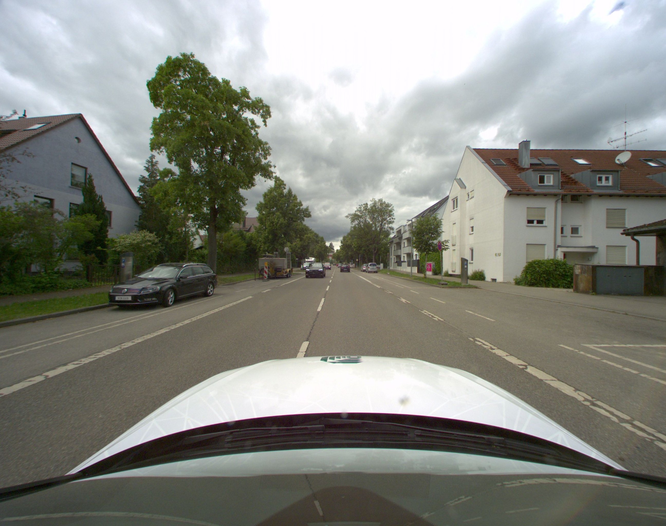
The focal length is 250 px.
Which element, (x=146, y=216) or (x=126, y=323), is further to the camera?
(x=146, y=216)

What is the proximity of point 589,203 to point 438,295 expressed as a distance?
1644 centimetres

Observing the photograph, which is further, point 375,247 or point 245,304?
point 375,247

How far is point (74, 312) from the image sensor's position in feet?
24.5

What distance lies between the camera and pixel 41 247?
11.1 m

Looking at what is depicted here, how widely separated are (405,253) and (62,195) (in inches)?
1739

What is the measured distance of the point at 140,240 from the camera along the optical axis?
1535 centimetres

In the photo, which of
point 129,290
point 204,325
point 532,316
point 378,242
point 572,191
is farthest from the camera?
point 378,242

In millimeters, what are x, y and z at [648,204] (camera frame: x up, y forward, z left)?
(4145, 18200, -22679)

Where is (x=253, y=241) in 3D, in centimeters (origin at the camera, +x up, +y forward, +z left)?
(256, 3263, 1100)

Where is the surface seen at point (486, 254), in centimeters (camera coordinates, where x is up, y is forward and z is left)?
(55, 2076, -1237)

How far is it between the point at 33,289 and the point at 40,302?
3.34 metres

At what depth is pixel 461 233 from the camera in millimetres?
24324

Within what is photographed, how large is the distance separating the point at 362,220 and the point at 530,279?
1620 inches

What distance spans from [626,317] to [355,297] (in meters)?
8.68

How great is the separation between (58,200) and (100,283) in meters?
9.75

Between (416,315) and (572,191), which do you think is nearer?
(416,315)

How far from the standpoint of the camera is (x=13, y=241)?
30.4ft

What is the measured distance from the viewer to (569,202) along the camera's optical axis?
18935 millimetres

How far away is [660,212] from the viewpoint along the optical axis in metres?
18.2

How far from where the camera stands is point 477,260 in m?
22.1

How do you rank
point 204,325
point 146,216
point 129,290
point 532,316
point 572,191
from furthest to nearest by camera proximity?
point 146,216, point 572,191, point 129,290, point 532,316, point 204,325

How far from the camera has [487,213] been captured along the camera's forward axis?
2073 centimetres
